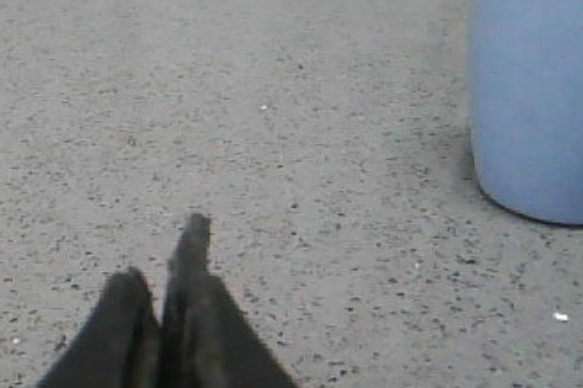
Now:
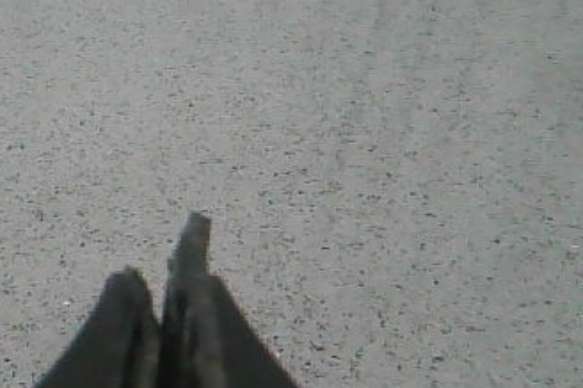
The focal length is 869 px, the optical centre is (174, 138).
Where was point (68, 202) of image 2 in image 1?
[161, 138]
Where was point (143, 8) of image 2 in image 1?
[246, 4]
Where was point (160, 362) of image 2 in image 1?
on the gripper
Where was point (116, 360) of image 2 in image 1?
on the gripper
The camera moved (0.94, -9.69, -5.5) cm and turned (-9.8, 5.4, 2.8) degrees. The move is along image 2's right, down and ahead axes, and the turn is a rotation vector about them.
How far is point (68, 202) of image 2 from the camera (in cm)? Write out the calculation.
Match in image 1: (161, 138)
Lens distortion: small
Without the rotation = (161, 138) rotated by (9.8, -5.4, -2.8) degrees = (74, -10)
Parallax in y = -10 - 202 = -212 px
Pixels from centre = -10 - 138 = -148 px
Depth = (focal length · move down - pixels from centre · move ahead) / parallax = (869 · (-9.69) - (-148) · (-5.5)) / (-212) = (-8420.61 - 814) / (-212) = -9234.61 / (-212) = 43.6 cm
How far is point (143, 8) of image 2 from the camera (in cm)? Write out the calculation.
Match in image 1: (246, 4)
Lens distortion: small
Without the rotation = (246, 4) rotated by (9.8, -5.4, -2.8) degrees = (154, -155)
Parallax in y = -155 - 8 = -163 px
Pixels from centre = -155 - 138 = -293 px
Depth = (focal length · move down - pixels from centre · move ahead) / parallax = (869 · (-9.69) - (-293) · (-5.5)) / (-163) = (-8420.61 - 1611.5) / (-163) = -10032.11 / (-163) = 61.5 cm
